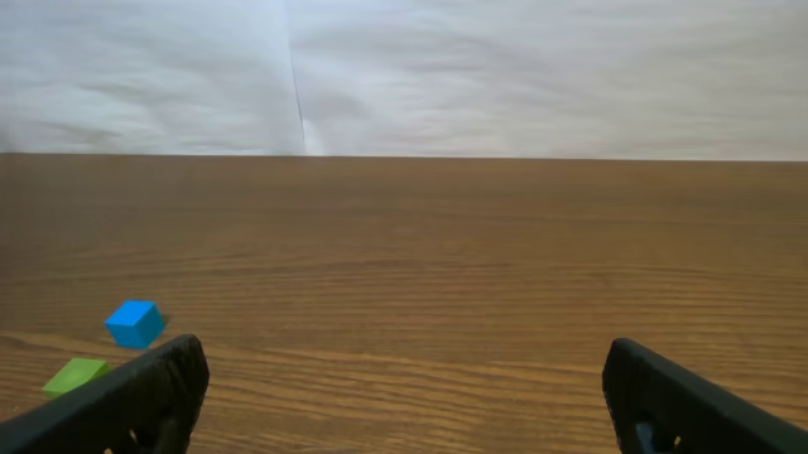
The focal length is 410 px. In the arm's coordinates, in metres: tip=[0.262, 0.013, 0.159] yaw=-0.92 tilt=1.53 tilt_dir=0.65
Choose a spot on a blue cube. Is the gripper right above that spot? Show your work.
Blue cube: pixel (134, 323)
Going straight down, the gripper lands: below the image
Error right in the image: about -0.217 m
Error up in the image: about 0.165 m
Image right, in the arm's axes = (cos(yaw), sin(yaw)) = (cos(-0.92), sin(-0.92)) = (0.606, -0.796)
Image up, in the arm's axes = (-sin(yaw), cos(yaw)) = (0.796, 0.606)
Move = error right * image right + error up * image up = -0.217 * (0.606, -0.796) + 0.165 * (0.796, 0.606) = (0.000, 0.273) m
New position = tip + move = (0.262, 0.013) + (0.000, 0.273) = (0.262, 0.286) m
Distance to move = sqrt(0.000^2 + 0.273^2) = 0.273 m
Lined up (within 0.02 m)? 0.273 >= 0.02, so no
